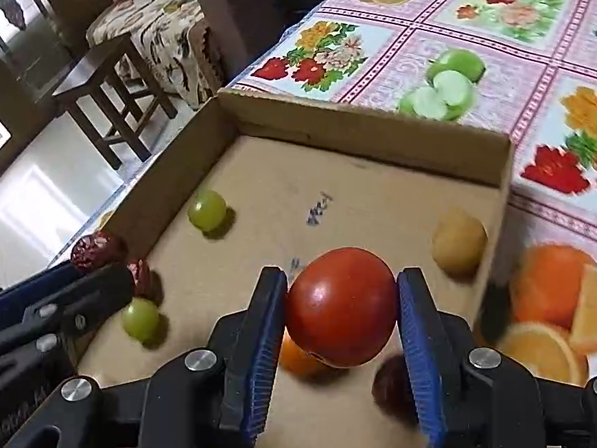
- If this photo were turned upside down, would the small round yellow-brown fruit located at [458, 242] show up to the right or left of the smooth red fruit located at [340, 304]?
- left
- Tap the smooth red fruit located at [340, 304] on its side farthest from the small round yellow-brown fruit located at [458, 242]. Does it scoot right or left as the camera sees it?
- right
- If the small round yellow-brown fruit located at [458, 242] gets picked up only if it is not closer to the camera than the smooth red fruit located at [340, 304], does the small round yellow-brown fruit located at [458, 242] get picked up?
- yes
